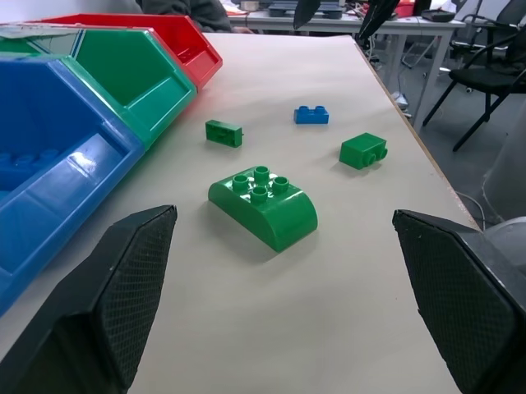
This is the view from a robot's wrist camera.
For horizontal centring in the image, the small green block seen at column 364, row 149 has to move to the left.
In the camera's frame, moving the small green block seen at column 364, row 149 to where the small blue studded plastic brick seen at column 304, row 115 is takes 35 mm to the left, 44 mm up and 73 mm forward.
